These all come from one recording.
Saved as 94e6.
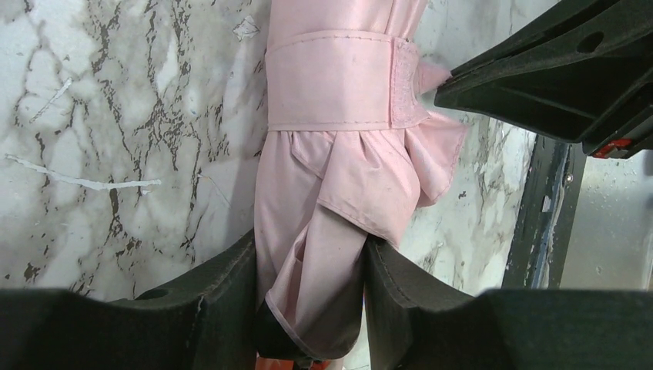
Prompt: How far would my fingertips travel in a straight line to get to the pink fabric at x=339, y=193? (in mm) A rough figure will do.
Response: 54 mm

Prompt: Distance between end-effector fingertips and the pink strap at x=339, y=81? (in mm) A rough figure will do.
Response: 72 mm

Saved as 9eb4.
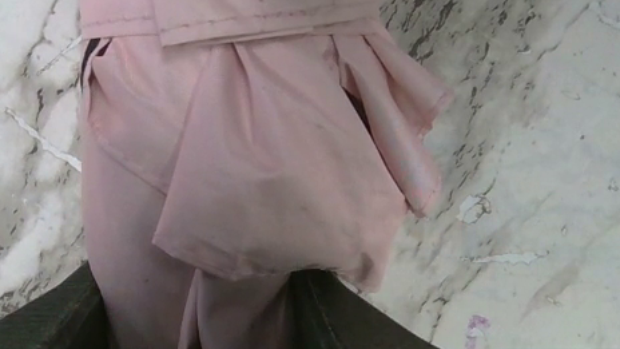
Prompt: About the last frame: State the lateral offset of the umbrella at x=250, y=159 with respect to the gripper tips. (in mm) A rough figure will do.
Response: Right by 9 mm

